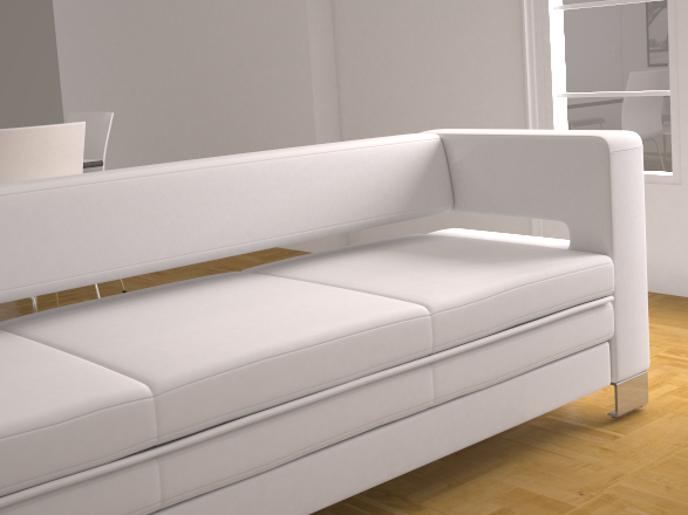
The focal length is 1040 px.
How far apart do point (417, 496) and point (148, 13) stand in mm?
5257

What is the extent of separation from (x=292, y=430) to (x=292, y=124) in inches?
159

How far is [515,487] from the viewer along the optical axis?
2683 millimetres

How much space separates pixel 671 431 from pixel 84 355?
5.51 feet

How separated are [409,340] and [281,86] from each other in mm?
3921

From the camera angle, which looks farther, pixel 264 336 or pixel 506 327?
pixel 506 327

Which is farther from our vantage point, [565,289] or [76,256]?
[565,289]

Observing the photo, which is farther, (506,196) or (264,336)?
(506,196)

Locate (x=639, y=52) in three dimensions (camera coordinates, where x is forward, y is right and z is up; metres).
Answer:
(4.50, 1.31, 0.91)

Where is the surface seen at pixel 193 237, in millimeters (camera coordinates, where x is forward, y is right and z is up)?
(2766, -396, 55)

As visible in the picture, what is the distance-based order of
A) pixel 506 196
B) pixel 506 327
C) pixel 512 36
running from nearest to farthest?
1. pixel 506 327
2. pixel 506 196
3. pixel 512 36

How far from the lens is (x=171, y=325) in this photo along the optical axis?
240 cm

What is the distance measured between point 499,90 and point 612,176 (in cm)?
224

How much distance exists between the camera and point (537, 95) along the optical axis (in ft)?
16.1

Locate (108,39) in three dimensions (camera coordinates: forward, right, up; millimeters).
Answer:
(7625, -1736, 1611)

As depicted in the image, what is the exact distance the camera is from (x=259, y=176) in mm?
2915

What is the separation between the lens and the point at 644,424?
10.0 ft

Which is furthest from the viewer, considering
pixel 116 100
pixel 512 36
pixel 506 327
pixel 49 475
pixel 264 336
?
pixel 116 100

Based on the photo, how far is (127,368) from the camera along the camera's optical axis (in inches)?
83.5

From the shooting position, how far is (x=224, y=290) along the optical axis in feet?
9.00

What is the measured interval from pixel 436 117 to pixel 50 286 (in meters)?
3.27

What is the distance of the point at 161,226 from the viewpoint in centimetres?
271

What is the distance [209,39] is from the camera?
21.8ft
